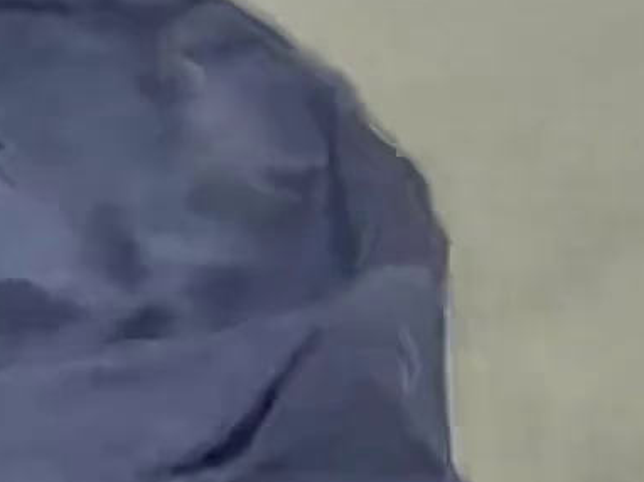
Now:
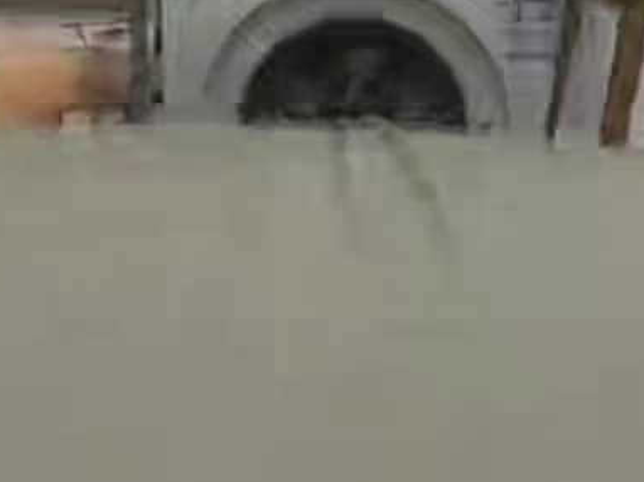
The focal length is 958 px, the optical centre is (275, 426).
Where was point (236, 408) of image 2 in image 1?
out of view
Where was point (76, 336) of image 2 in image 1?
out of view
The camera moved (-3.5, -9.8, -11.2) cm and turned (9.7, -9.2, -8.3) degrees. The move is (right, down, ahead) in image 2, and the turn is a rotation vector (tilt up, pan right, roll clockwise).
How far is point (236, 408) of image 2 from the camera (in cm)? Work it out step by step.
In image 1: out of view, so can't triangulate
Depth ≈ 51.0 cm
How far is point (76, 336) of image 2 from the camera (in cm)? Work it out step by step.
In image 1: out of view, so can't triangulate
Depth ≈ 57.5 cm
